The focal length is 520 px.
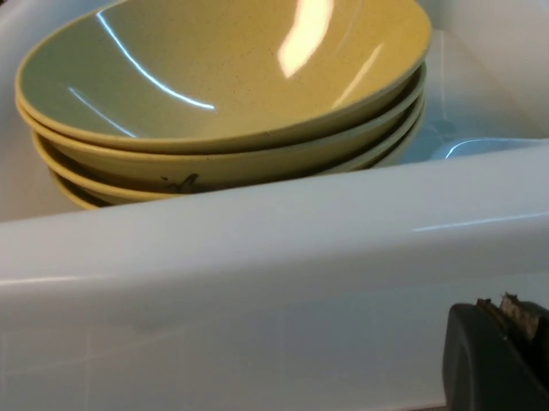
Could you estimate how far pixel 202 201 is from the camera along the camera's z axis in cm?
13.2

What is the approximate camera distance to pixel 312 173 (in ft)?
0.719

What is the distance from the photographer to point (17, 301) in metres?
0.125

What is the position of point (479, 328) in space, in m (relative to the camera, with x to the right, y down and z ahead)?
(0.040, 0.024, 0.100)

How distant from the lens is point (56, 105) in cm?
26.8

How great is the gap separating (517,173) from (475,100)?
1.202 feet

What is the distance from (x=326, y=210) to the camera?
122 mm

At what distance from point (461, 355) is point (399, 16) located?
248 mm

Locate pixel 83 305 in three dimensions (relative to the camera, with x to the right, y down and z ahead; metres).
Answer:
(-0.045, 0.024, 0.125)

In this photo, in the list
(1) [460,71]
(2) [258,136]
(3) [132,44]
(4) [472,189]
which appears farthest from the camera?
(1) [460,71]

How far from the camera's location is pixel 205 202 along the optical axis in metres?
0.131

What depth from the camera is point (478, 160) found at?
0.415 ft

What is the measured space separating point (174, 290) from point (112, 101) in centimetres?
22.0

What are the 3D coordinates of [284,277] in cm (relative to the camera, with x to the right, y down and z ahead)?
(0.2, 1.7, 12.0)

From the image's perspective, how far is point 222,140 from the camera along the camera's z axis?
198 mm

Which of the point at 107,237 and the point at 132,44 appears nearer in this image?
the point at 107,237

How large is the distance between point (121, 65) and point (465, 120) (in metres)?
0.277

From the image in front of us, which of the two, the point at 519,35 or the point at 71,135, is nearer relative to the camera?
the point at 71,135

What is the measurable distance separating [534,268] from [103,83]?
0.269 m

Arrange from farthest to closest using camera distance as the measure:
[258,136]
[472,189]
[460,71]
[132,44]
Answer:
1. [460,71]
2. [132,44]
3. [258,136]
4. [472,189]

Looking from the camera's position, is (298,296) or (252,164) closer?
(298,296)

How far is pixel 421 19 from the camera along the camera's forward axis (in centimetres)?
27.7
